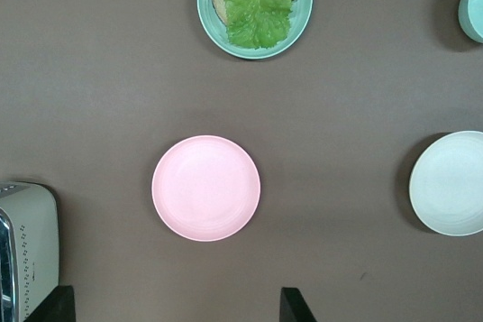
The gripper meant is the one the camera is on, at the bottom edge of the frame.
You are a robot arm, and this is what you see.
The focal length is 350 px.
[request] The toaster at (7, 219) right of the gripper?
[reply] Nope
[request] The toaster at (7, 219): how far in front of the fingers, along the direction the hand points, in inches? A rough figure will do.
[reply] About 13 in.
